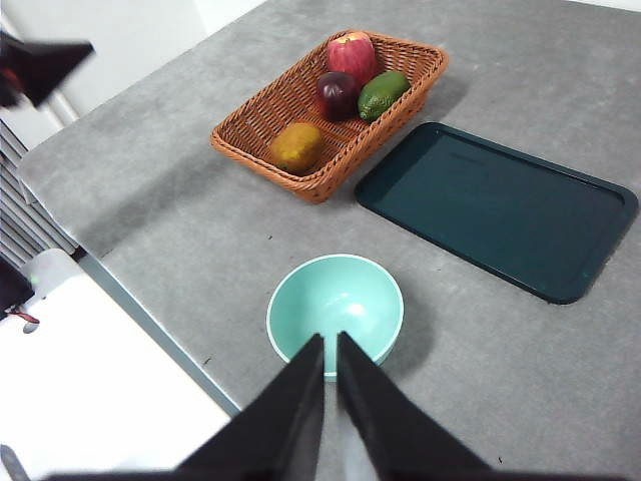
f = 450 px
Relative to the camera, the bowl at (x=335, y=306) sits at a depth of 17.3 in.
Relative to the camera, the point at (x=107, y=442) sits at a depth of 16.1 in.
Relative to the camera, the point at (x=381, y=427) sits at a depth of 3.0 in.
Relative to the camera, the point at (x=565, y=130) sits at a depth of 21.6 in.
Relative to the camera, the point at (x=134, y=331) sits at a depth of 18.9 in.
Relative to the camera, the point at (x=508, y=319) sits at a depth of 16.3 in.
